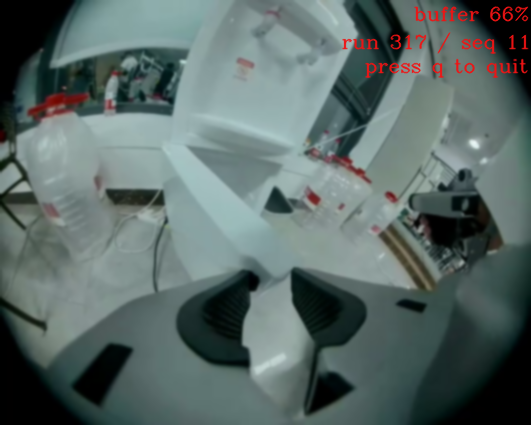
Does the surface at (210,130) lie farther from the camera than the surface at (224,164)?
No.
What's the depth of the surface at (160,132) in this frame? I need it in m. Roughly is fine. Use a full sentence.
Seen from the camera, the surface at (160,132) lies at a depth of 0.34 metres.
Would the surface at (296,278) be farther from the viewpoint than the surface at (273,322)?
No.
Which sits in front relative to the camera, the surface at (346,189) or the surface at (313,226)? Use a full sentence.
Of the surface at (346,189) and the surface at (313,226), the shallower in depth is the surface at (346,189).
